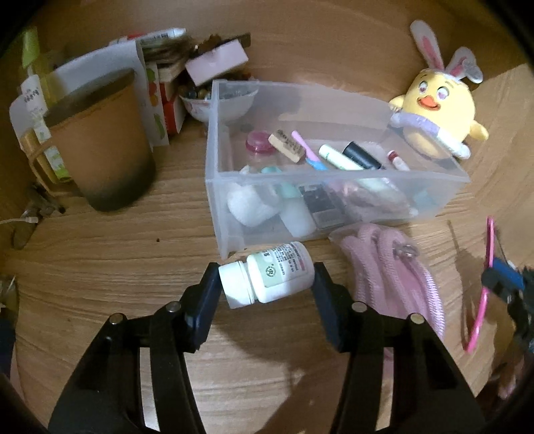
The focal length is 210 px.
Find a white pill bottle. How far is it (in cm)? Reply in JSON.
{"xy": [275, 273], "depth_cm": 10.1}
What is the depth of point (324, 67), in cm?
27.1
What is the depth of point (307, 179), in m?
0.10
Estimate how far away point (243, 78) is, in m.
0.23
